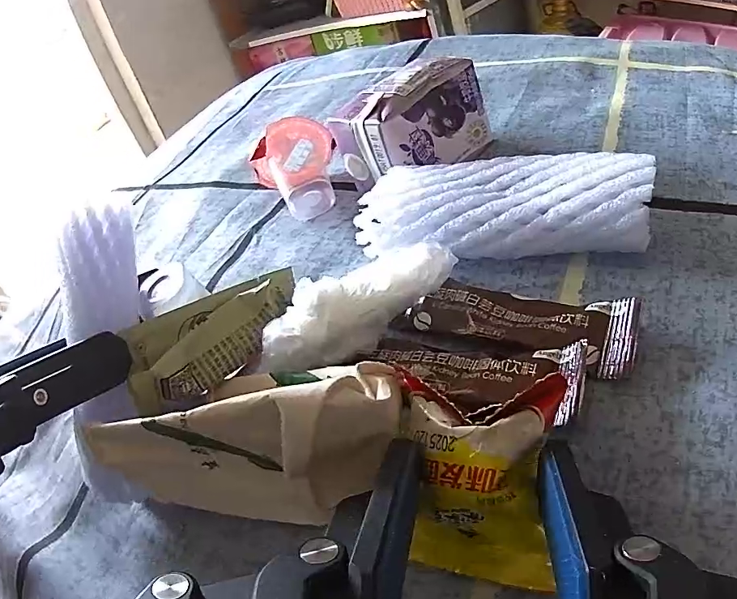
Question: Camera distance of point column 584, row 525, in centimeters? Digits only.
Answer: 7.7

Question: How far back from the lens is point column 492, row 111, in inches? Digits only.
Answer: 11.0

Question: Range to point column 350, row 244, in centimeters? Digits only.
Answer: 22.8

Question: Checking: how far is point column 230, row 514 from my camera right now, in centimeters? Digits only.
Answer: 14.5

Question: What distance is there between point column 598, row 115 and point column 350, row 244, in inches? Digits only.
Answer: 6.2

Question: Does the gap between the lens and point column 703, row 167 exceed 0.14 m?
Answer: yes

